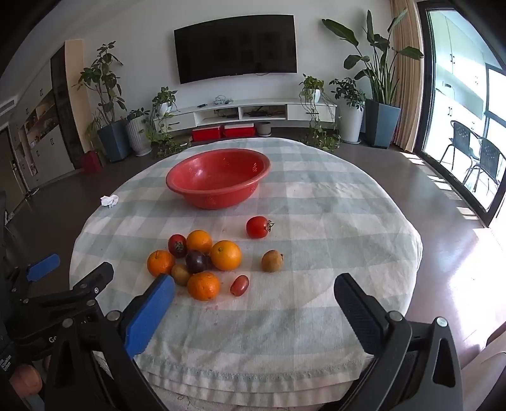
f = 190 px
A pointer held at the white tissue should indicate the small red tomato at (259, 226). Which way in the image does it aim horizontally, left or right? right
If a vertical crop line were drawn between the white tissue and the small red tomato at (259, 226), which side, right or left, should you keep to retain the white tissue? left
